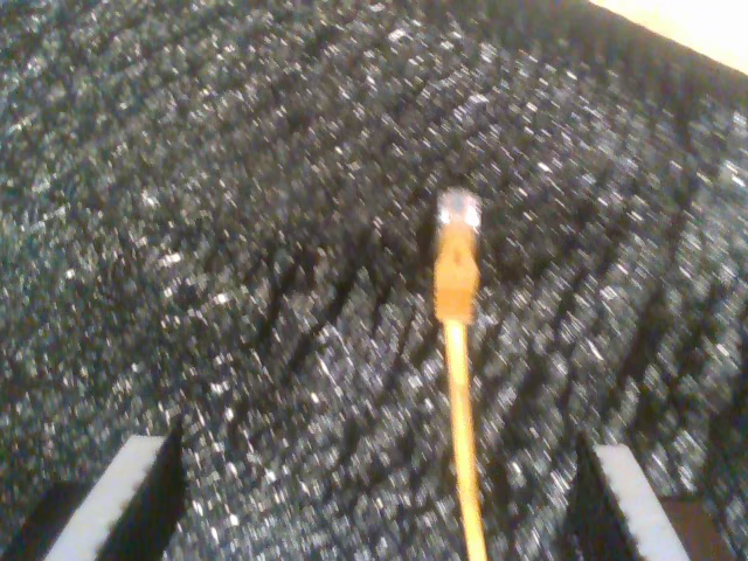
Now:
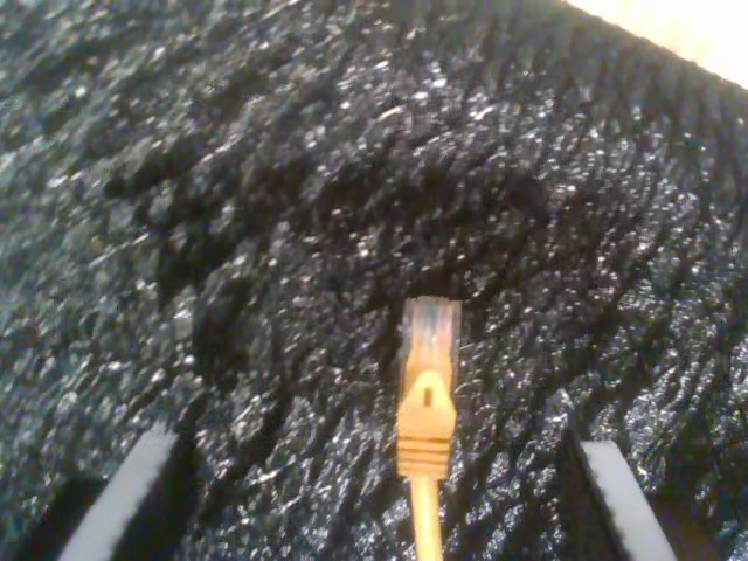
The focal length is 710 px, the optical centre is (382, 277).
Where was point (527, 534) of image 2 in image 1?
[531, 383]
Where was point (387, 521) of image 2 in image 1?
[425, 373]
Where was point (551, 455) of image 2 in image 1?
[546, 317]
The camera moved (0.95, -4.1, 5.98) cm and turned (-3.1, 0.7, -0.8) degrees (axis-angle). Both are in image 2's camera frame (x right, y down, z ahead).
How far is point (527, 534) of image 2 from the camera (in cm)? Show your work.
In image 1: (531, 383)
Lens distortion: small
Corrected for the turn = (531, 383) rotated by (3.1, -0.7, 0.8) degrees = (520, 346)
Shift in y = 346 − 534 = -188 px
Pixels from centre = 346 − 277 = 69 px
Depth = (focal length × move down − pixels from centre × move ahead) ÷ shift = (710 × (-4.1) − 69 × 5.98) ÷ (-188) = (-2911 − 412.62) ÷ (-188) = -3323.62 ÷ (-188) = 17.7 cm
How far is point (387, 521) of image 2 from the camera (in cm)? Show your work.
In image 1: (425, 373)
Lens distortion: small
Corrected for the turn = (425, 373) rotated by (3.1, -0.7, 0.8) degrees = (415, 335)
Shift in y = 335 − 521 = -186 px
Pixels from centre = 335 − 277 = 58 px
Depth = (focal length × move down − pixels from centre × move ahead) ÷ shift = (710 × (-4.1) − 58 × 5.98) ÷ (-186) = (-2911 − 346.84) ÷ (-186) = -3257.84 ÷ (-186) = 17.5 cm
